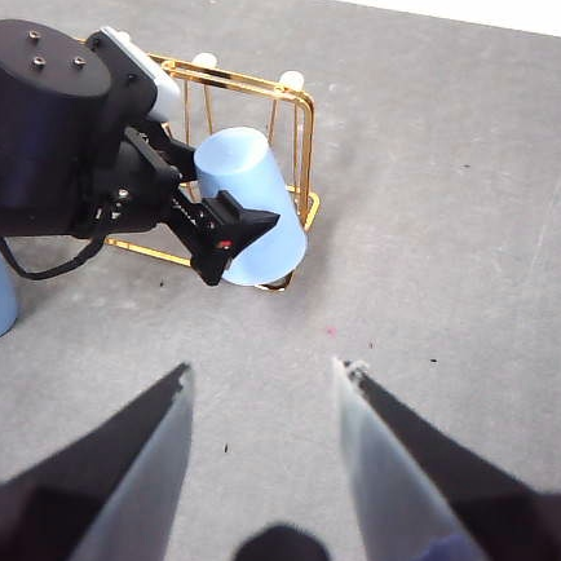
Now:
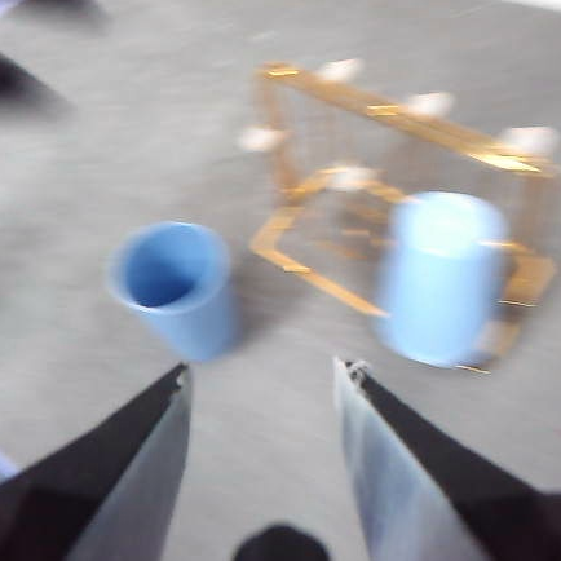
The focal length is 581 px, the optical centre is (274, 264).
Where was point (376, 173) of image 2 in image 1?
hidden
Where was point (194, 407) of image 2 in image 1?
out of view
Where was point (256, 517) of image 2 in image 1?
hidden
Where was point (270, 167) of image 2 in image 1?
hidden
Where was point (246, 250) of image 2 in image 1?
hidden
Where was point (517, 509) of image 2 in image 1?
on the gripper
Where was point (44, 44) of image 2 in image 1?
out of view
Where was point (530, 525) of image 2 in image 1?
on the gripper
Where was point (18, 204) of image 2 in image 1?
out of view
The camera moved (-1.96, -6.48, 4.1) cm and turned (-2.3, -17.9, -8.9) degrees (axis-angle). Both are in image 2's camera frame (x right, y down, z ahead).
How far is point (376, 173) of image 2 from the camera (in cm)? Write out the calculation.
Same point in image 1: hidden, so can't triangulate
Estimated depth ≈ 59.5 cm
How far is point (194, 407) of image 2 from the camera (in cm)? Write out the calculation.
Same point in image 1: out of view, so can't triangulate
Estimated depth ≈ 47.6 cm
